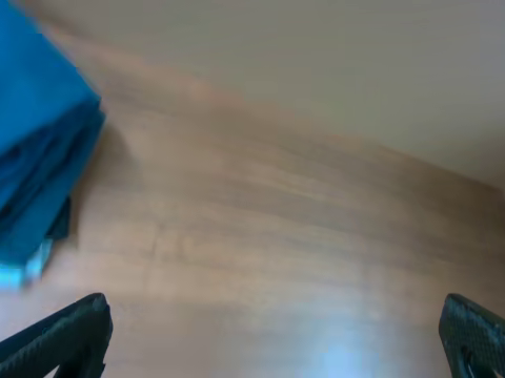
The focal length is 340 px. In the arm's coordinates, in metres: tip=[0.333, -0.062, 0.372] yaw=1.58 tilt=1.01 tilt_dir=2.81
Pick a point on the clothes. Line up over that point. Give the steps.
Clothes: at (4, 137)
Going straight down, the gripper lands at: (123, 347)
Error right in the image ~ -0.149 m
Error up in the image ~ 0.167 m
Image right, in the arm's axes = (cos(yaw), sin(yaw)) = (cos(1.58), sin(1.58)) = (-0.009, 1.000)
Image up, in the arm's axes = (-sin(yaw), cos(yaw)) = (-1.000, -0.009)
Move = error right * image right + error up * image up = -0.149 * (-0.009, 1.000) + 0.167 * (-1.000, -0.009) = (-0.166, -0.151) m
Target = tip + move = (0.333, -0.062) + (-0.166, -0.151) = (0.167, -0.213) m
Length of the move = sqrt((-0.166)**2 + (-0.151)**2) = 0.224 m
Lined up before the move (within 0.02 m)? 0.224 >= 0.02, so no
